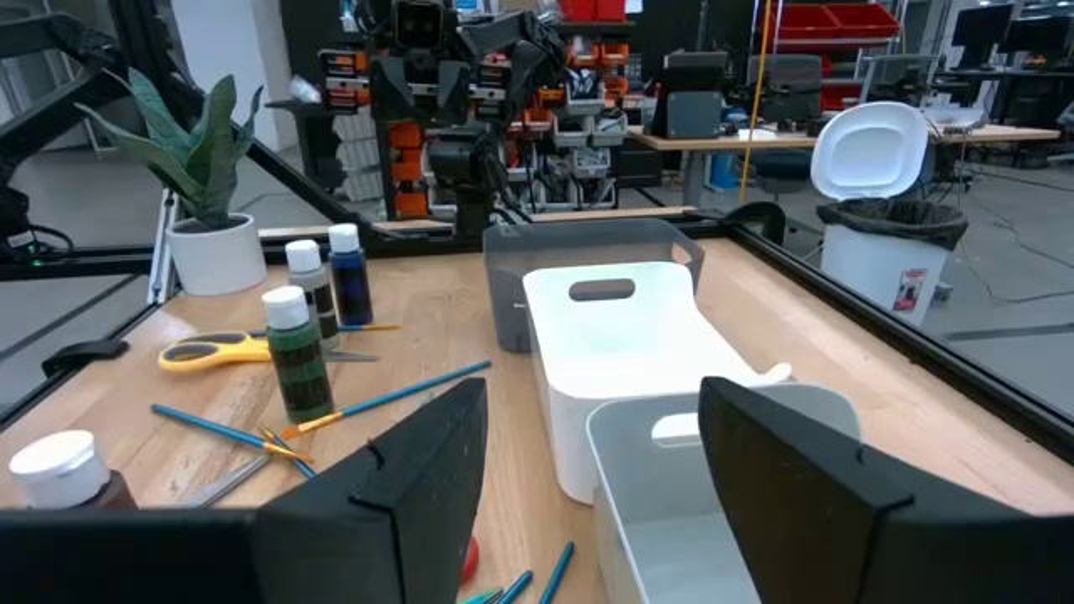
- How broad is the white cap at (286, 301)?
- 27 mm
